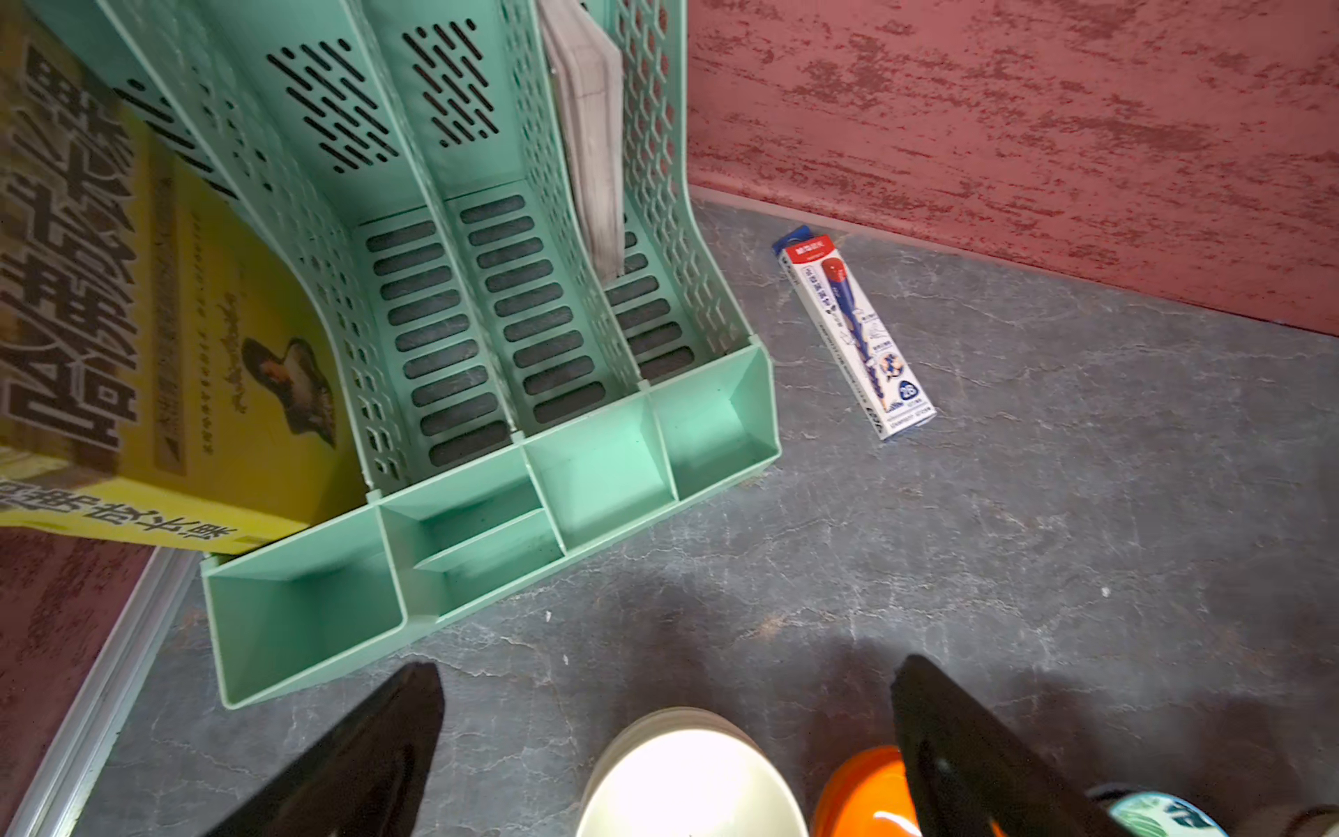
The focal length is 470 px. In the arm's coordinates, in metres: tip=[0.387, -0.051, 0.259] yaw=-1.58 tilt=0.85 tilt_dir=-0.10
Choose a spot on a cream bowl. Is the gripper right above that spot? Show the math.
Cream bowl: pixel (687, 782)
Going straight down, the gripper lands at: (629, 633)
Error right in the picture ~ 0.033 m
Error up in the picture ~ -0.070 m
Picture right, in the arm's axes = (cos(yaw), sin(yaw)) = (cos(-1.58), sin(-1.58)) = (-0.009, -1.000)
Picture up, in the arm's axes = (-sin(yaw), cos(yaw)) = (1.000, -0.009)
Move = error right * picture right + error up * picture up = 0.033 * (-0.009, -1.000) + (-0.070) * (1.000, -0.009) = (-0.070, -0.032) m
New position = tip + move = (0.387, -0.051) + (-0.070, -0.032) = (0.317, -0.083) m
Length of the move = sqrt((-0.070)**2 + (-0.032)**2) = 0.077 m
Lined up (within 0.02 m)? 0.077 >= 0.02, so no
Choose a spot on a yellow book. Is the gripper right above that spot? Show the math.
Yellow book: pixel (144, 326)
Going straight down, the gripper lands at: (629, 633)
Error right in the picture ~ -0.196 m
Error up in the picture ~ 0.108 m
Picture right, in the arm's axes = (cos(yaw), sin(yaw)) = (cos(-1.58), sin(-1.58)) = (-0.009, -1.000)
Picture up, in the arm's axes = (-sin(yaw), cos(yaw)) = (1.000, -0.009)
Move = error right * picture right + error up * picture up = -0.196 * (-0.009, -1.000) + 0.108 * (1.000, -0.009) = (0.110, 0.195) m
New position = tip + move = (0.387, -0.051) + (0.110, 0.195) = (0.497, 0.144) m
Length of the move = sqrt(0.110**2 + 0.195**2) = 0.224 m
Lined up (within 0.02 m)? 0.224 >= 0.02, so no
